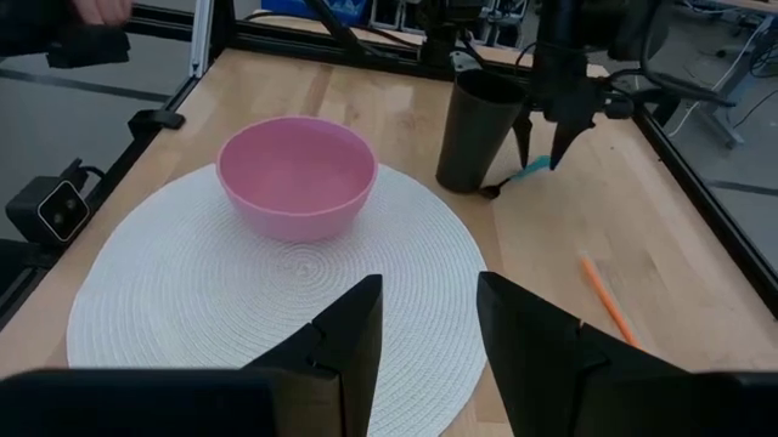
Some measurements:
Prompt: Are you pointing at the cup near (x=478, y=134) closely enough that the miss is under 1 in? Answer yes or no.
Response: no

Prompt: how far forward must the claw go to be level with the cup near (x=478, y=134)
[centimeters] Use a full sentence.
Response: Along the gripper's pointing direction, the cup near (x=478, y=134) lies ahead of the fingertips by 33.2 cm.

